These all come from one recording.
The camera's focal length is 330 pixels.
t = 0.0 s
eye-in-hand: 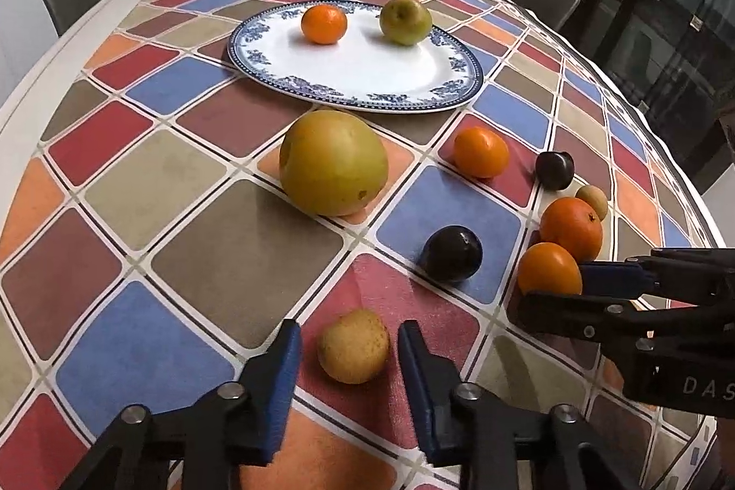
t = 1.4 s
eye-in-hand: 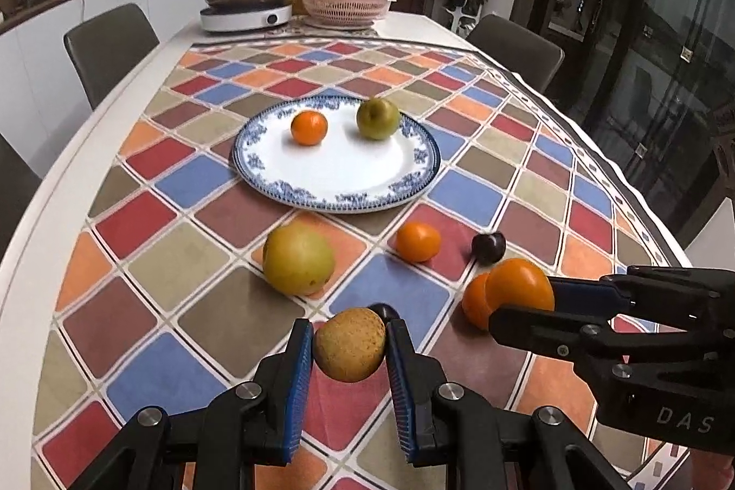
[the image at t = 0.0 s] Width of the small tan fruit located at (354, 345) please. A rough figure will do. 27 mm
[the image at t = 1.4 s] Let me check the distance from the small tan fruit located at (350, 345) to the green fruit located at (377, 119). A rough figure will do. 288 mm
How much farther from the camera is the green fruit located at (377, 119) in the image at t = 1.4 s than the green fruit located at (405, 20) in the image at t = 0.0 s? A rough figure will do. 95 mm
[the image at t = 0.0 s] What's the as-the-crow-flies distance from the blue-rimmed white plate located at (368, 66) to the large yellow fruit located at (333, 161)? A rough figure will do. 159 mm
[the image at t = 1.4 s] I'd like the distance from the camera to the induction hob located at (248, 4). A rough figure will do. 628 mm
